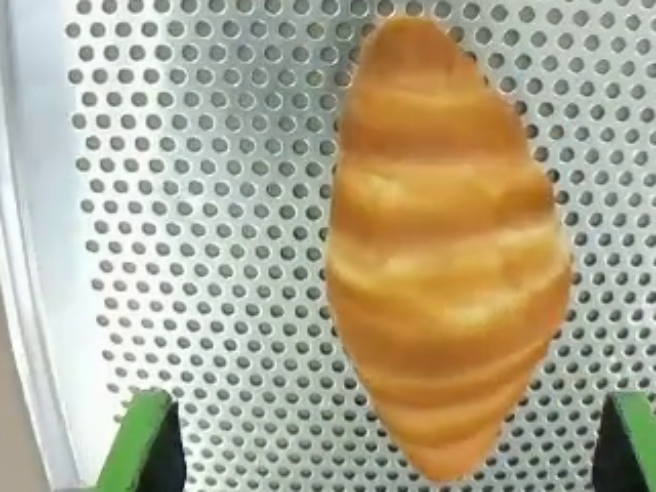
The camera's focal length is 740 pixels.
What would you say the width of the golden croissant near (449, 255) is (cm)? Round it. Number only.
6

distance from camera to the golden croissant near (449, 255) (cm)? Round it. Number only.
18

